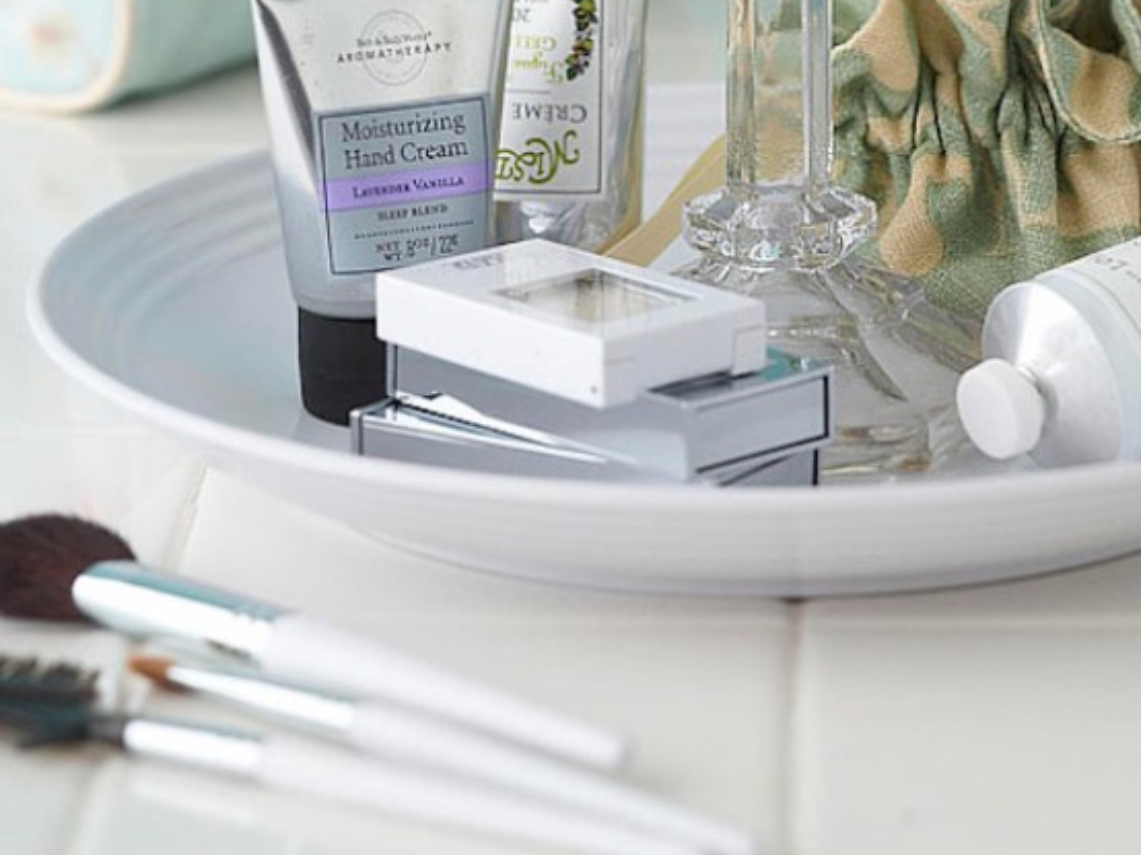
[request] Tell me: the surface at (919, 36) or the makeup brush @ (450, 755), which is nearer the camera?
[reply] the makeup brush @ (450, 755)
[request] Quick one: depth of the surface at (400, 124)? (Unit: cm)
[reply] 93.0 cm
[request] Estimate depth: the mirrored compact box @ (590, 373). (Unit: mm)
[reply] 838 mm
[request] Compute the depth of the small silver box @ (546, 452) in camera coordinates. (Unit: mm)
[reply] 866 mm
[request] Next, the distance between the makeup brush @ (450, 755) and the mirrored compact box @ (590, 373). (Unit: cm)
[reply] 8.9 cm
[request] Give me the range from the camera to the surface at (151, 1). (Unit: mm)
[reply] 1301 mm
